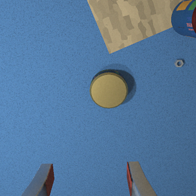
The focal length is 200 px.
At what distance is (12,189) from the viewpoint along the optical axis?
1.947ft

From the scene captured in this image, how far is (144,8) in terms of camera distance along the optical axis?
0.398 meters

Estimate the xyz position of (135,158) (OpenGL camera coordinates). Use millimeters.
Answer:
(102, -162, -541)

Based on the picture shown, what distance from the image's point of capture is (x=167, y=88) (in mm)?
464

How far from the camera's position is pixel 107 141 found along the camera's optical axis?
1.718ft

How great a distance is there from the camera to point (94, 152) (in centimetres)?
53.8

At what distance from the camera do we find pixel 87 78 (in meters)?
0.460

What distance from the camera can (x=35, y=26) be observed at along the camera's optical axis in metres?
0.418

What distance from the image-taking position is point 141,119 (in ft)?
1.629

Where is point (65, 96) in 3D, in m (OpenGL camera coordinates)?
(-0.078, 0.004, -0.478)
